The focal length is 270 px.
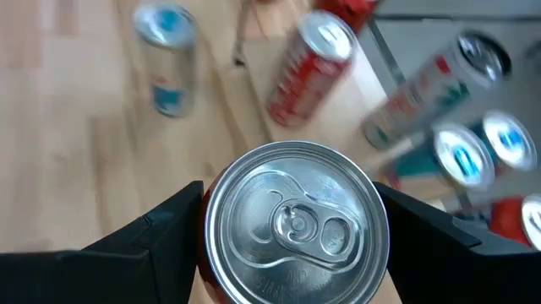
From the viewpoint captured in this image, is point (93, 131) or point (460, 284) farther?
point (93, 131)

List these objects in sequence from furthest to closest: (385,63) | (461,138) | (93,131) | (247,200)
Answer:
1. (385,63)
2. (93,131)
3. (461,138)
4. (247,200)

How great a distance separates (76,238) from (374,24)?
2227 millimetres

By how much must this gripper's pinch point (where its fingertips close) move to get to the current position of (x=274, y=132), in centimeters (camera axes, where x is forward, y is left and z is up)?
(22.7, 0.4, 4.1)

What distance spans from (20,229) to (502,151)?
45.0 cm

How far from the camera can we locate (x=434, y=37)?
6.921ft

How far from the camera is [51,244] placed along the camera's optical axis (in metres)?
0.273

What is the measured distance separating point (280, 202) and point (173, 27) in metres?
0.231

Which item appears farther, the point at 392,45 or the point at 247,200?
the point at 392,45

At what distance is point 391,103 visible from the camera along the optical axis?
313 millimetres

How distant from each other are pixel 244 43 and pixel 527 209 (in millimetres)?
353

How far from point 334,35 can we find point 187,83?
6.37 inches

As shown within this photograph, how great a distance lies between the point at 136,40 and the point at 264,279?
0.420 m

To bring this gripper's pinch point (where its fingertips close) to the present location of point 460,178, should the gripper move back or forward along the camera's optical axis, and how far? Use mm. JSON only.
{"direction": "forward", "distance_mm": 93}

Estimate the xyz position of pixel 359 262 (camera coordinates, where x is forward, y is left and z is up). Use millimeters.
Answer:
(78, -26, -32)

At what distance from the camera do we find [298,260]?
0.249 feet

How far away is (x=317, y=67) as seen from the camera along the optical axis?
242 millimetres

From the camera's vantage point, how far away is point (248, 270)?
0.241 feet

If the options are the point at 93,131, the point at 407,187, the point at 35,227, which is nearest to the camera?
the point at 407,187

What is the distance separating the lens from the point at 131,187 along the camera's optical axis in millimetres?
313

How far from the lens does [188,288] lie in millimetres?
83

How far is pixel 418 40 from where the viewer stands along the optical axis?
6.685 feet

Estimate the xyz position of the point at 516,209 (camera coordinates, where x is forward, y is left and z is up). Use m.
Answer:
(0.227, -0.206, -0.050)

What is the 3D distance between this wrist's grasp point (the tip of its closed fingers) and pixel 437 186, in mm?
163

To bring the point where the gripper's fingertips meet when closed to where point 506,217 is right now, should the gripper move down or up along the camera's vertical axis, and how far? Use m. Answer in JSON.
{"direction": "down", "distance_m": 0.038}

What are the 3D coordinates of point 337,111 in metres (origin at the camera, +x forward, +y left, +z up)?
(0.372, -0.093, 0.052)

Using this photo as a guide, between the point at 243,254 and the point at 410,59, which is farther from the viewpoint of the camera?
the point at 410,59
